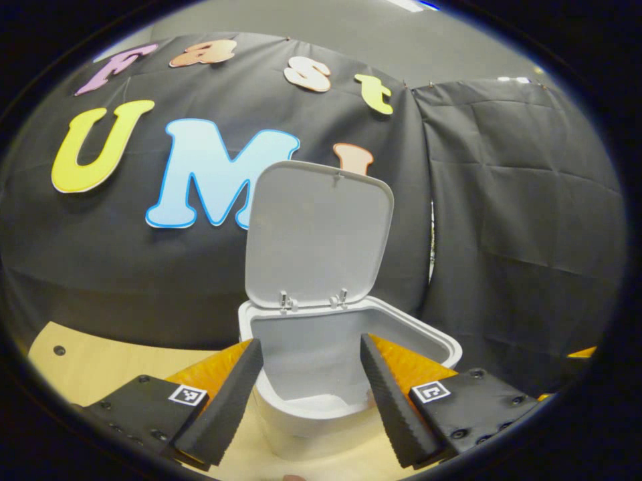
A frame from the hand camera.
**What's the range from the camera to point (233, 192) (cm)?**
about 49.6cm

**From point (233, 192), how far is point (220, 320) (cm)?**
about 39.6cm

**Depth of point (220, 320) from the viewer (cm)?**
about 50.8cm

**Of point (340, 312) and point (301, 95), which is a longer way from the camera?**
point (301, 95)

